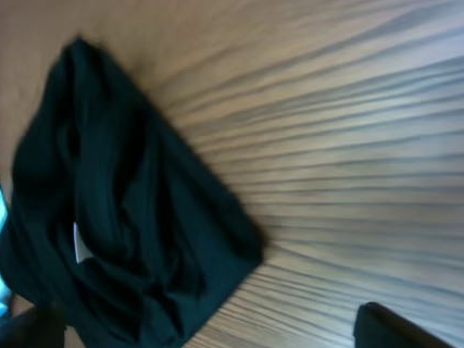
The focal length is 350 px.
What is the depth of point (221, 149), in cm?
23.2
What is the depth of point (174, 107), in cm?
24.9
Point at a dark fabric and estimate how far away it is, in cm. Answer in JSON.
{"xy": [109, 174], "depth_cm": 22.2}
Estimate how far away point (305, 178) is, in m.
0.20
